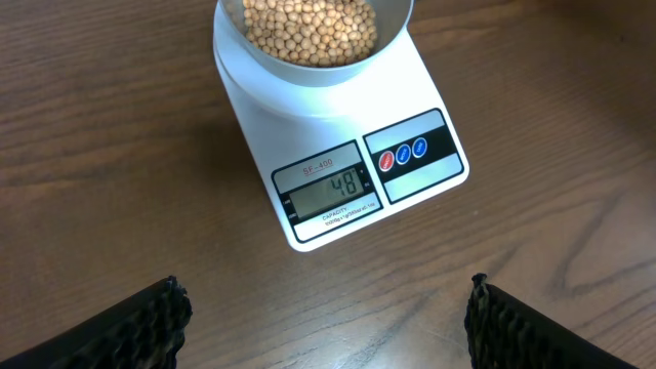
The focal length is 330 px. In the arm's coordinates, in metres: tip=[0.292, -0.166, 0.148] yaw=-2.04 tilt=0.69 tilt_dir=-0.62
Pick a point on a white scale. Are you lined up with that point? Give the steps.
White scale: pixel (354, 144)
Spot straight below the gripper: (303, 278)
Gap right in the image ~ 0.034 m
Gap up in the image ~ 0.096 m
Image right, in the arm's axes = (cos(yaw), sin(yaw)) = (cos(-2.04), sin(-2.04)) = (-0.452, -0.892)
Image up, in the arm's axes = (-sin(yaw), cos(yaw)) = (0.892, -0.452)
Move = gap right * image right + gap up * image up = 0.034 * (-0.452, -0.892) + 0.096 * (0.892, -0.452) = (0.070, -0.074) m
New position = tip + move = (0.292, -0.166) + (0.070, -0.074) = (0.362, -0.240) m
Distance to move = sqrt(0.070**2 + (-0.074)**2) = 0.102 m
Lined up (within 0.02 m)? 0.102 >= 0.02, so no
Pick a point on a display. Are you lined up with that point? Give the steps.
Display: pixel (338, 188)
Spot straight below the gripper: (303, 278)
Gap right in the image ~ 0.024 m
Gap up in the image ~ 0.064 m
Image right, in the arm's axes = (cos(yaw), sin(yaw)) = (cos(-2.04), sin(-2.04)) = (-0.452, -0.892)
Image up, in the arm's axes = (-sin(yaw), cos(yaw)) = (0.892, -0.452)
Move = gap right * image right + gap up * image up = 0.024 * (-0.452, -0.892) + 0.064 * (0.892, -0.452) = (0.046, -0.050) m
New position = tip + move = (0.292, -0.166) + (0.046, -0.050) = (0.338, -0.216) m
Distance to move = sqrt(0.046**2 + (-0.050)**2) = 0.068 m
Lined up (within 0.02 m)? 0.068 >= 0.02, so no
